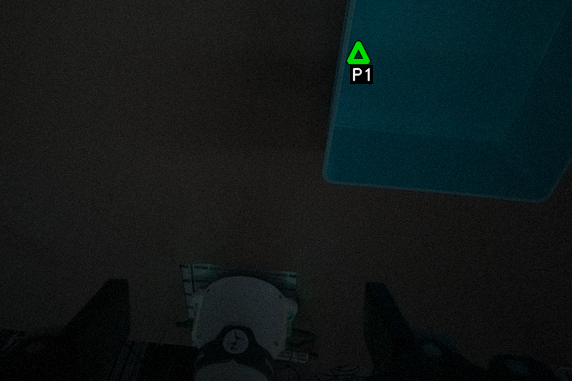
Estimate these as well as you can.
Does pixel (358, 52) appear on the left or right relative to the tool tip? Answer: Right
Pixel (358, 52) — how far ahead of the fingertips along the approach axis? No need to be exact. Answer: Roughly 30 cm
